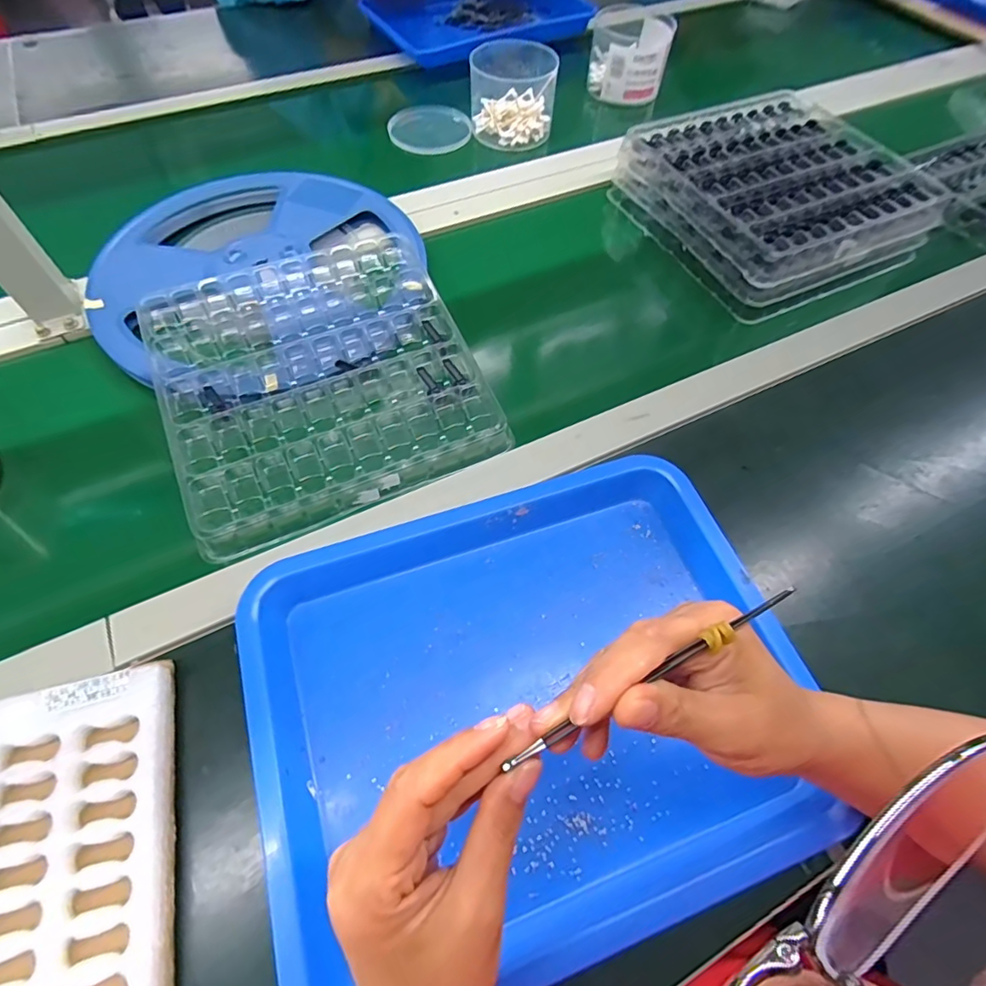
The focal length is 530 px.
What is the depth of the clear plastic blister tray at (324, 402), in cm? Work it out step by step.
Opposite edges: (168, 448), (460, 331)
Real span ≈ 27.2 cm
Span in pixels = √((460 − 168)² + (448 − 331)²) = 315 px
Distance = focal length × real span / span in pixels = 530 × 27.2 / 315 = 45.8 cm
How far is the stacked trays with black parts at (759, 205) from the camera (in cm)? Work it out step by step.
Opposite edges: (611, 188), (950, 205)
Real span ≈ 38.5 cm
Span in pixels = √((950 − 611)² + (205 − 188)²) = 339 px
Distance = focal length × real span / span in pixels = 530 × 38.5 / 339 = 60.2 cm
